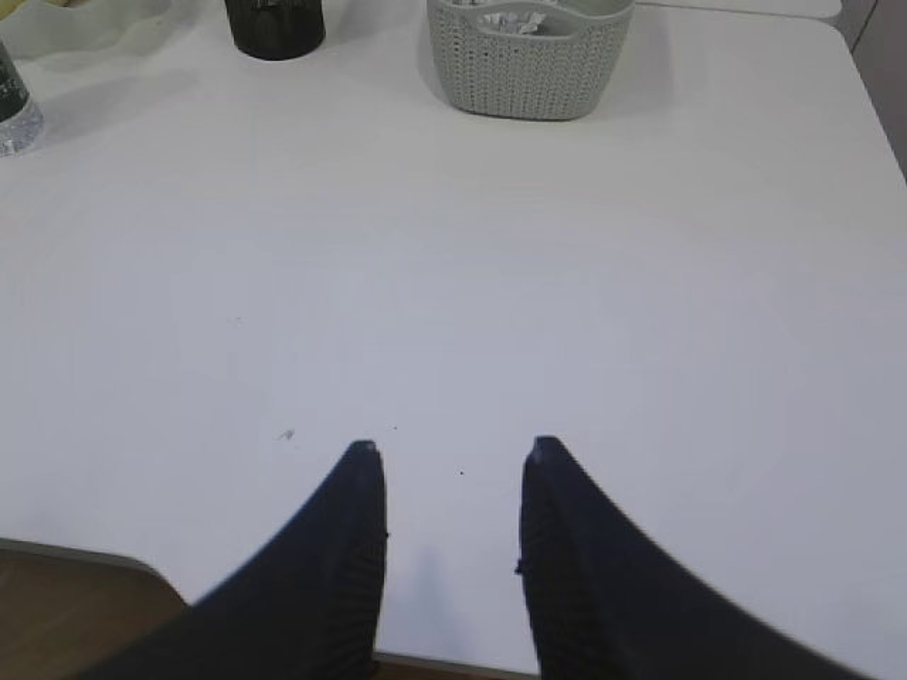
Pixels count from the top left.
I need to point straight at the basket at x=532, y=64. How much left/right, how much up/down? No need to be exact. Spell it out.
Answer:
right by sixty-seven millimetres and up by twenty-nine millimetres
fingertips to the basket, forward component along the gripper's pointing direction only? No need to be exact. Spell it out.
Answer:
four hundred twenty-three millimetres
